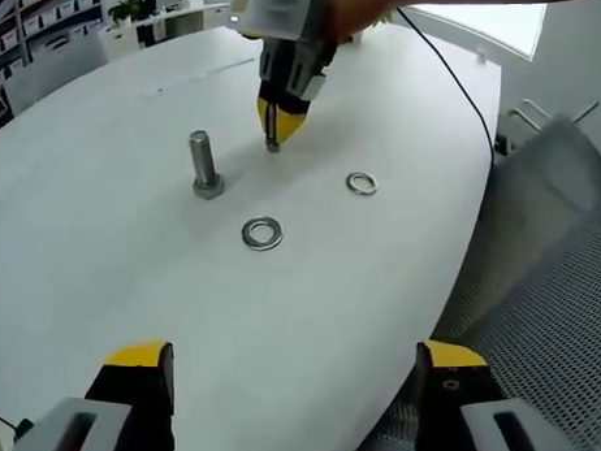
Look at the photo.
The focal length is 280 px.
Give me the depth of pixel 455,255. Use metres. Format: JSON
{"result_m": 0.238}
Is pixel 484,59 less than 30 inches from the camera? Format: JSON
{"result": false}
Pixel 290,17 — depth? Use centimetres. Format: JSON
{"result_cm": 17.4}
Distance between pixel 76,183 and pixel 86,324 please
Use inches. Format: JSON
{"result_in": 8.2}
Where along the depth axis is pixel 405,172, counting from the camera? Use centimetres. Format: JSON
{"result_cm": 31.5}
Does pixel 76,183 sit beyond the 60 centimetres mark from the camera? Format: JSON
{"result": false}
